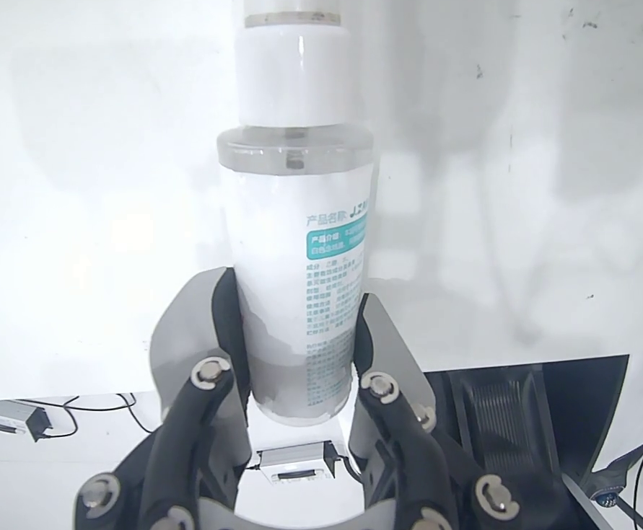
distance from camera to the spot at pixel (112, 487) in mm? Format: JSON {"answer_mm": 62}
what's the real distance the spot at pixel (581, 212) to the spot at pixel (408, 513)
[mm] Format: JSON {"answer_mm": 111}
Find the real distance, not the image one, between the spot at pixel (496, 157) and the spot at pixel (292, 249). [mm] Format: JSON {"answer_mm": 71}
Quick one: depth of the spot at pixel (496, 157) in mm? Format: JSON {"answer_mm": 110}
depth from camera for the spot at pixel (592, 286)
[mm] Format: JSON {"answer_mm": 131}
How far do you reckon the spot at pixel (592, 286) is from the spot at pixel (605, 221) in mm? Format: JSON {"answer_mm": 26}
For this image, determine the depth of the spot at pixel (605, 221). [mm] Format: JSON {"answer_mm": 119}
